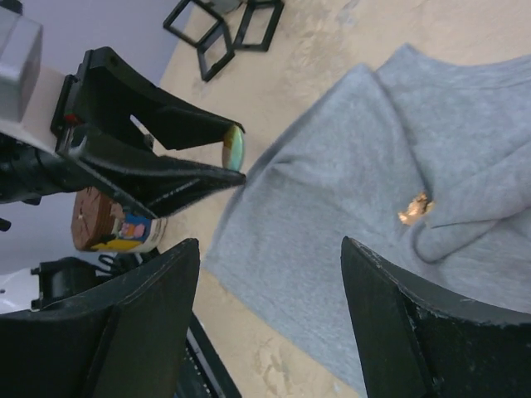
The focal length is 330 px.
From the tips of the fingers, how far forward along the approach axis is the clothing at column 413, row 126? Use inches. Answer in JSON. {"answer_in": 6.3}
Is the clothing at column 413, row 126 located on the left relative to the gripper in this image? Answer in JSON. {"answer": false}
